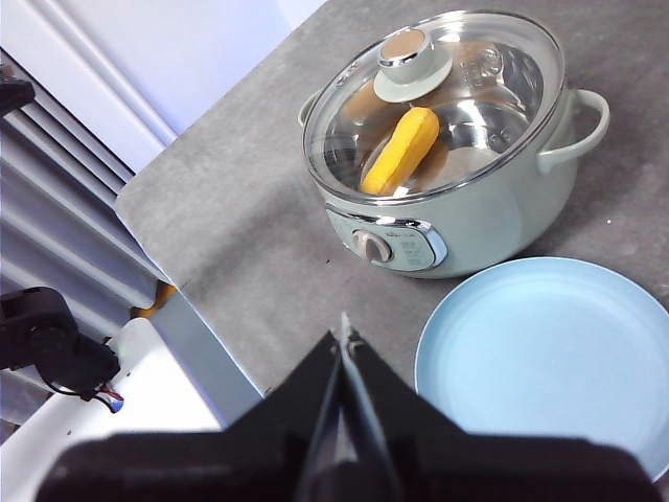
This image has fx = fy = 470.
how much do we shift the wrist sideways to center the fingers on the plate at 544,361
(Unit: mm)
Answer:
Relative to the jaws, the side-to-side position of the plate at 544,361 is 163 millimetres to the right.
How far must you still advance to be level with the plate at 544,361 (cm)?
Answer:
Along where the gripper points, the separation between its tips and the plate at 544,361 is 20.9 centimetres.
